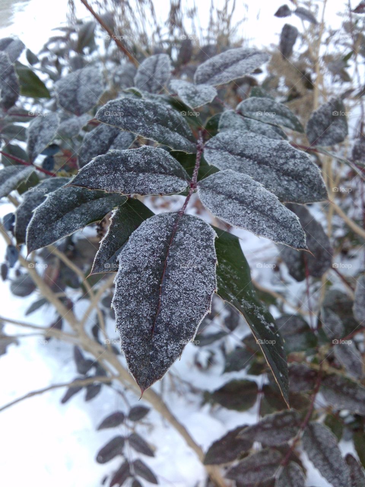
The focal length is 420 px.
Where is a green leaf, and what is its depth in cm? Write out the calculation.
Position in the image: (248, 304)
Edges: (216, 229), (286, 401)
Span in pixels = sqrt((286 - 216)**2 + (401 - 229)**2) = 186 px
True span ~ 7.0 cm
Depth = focal length * true span / span in pixels = 420 * 7.0 / 186 = 15.8 cm
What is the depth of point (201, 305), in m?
0.129
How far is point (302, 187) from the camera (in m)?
0.168
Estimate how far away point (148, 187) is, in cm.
15.2
